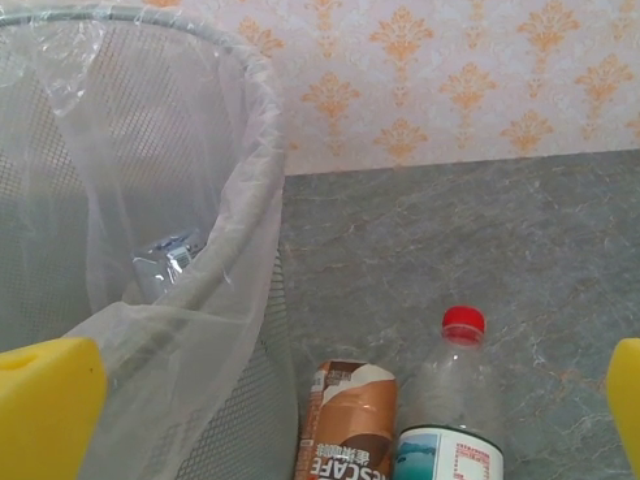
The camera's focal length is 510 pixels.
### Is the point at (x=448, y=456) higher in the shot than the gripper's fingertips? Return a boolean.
False.

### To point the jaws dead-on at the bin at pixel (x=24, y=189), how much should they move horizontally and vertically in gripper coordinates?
Go 21.6 centimetres left and 8.2 centimetres down.

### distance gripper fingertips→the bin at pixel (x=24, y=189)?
I'd put it at 32.1 centimetres.

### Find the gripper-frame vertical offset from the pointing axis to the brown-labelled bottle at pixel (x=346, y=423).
It's 20.6 centimetres down in the gripper's frame.

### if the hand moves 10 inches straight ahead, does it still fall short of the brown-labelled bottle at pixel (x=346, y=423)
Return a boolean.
False

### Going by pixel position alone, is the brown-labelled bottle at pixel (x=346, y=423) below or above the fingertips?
The brown-labelled bottle at pixel (x=346, y=423) appears below the fingertips in the image.

